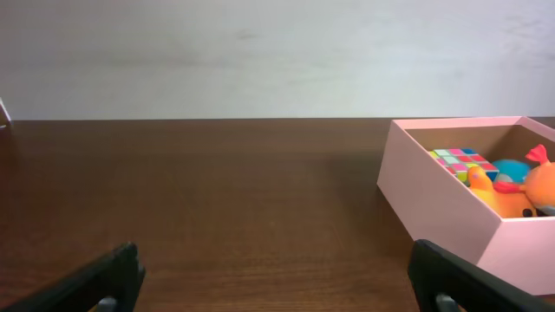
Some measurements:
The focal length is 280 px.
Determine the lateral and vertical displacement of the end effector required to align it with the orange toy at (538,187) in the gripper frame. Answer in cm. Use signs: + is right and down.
(+25.3, +7.3)
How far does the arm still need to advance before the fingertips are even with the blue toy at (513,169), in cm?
23.3
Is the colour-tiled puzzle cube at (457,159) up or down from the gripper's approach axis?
down
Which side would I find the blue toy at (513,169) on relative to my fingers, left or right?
right
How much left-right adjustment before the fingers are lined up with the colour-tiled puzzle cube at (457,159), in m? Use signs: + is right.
+0.235
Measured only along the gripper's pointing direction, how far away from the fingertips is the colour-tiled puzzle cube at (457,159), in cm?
25.6
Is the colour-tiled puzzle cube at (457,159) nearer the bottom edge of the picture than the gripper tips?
no
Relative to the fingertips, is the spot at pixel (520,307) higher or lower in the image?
lower
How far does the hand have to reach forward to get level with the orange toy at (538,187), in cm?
15.9
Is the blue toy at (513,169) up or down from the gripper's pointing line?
down
